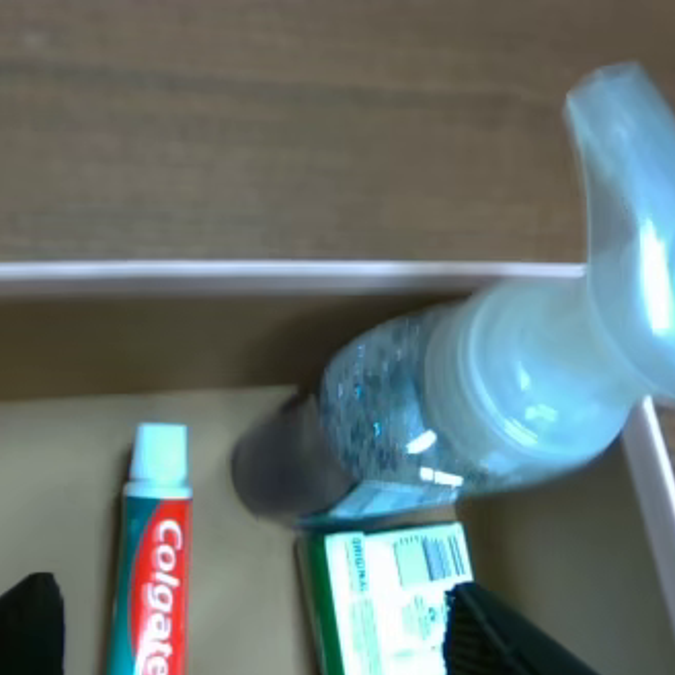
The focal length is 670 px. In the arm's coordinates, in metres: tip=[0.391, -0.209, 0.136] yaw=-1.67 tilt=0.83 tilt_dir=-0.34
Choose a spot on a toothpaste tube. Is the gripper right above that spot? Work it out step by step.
Toothpaste tube: pixel (146, 649)
Where the gripper would land: (157, 607)
Error right in the picture ≈ -0.002 m
Error up in the picture ≈ -0.011 m
Picture right, in the arm's axes = (cos(yaw), sin(yaw)) = (cos(-1.67), sin(-1.67)) = (-0.099, -0.995)
Picture up, in the arm's axes = (-sin(yaw), cos(yaw)) = (0.995, -0.099)
Move = error right · picture right + error up · picture up = -0.002 · (-0.099, -0.995) + (-0.011) · (0.995, -0.099) = (-0.011, 0.003) m
Goal = tip + move = (0.391, -0.209) + (-0.011, 0.003) = (0.380, -0.206) m
Distance to move = √((-0.011)² + 0.003²) = 0.011 m
Lined up (within 0.02 m)? 0.011 < 0.02, so yes
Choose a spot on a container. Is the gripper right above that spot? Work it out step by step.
Container: pixel (23, 358)
Where the gripper would land: (157, 607)
Error right in the picture ≈ -0.045 m
Error up in the picture ≈ 0.067 m
Picture right, in the arm's axes = (cos(yaw), sin(yaw)) = (cos(-1.67), sin(-1.67)) = (-0.099, -0.995)
Picture up, in the arm's axes = (-sin(yaw), cos(yaw)) = (0.995, -0.099)
Move = error right · picture right + error up · picture up = -0.045 · (-0.099, -0.995) + 0.067 · (0.995, -0.099) = (0.071, 0.038) m
Goal = tip + move = (0.391, -0.209) + (0.071, 0.038) = (0.462, -0.171) m
Distance to move = √(0.071² + 0.038²) = 0.081 m
Lined up (within 0.02 m)? 0.081 ≥ 0.02, so no
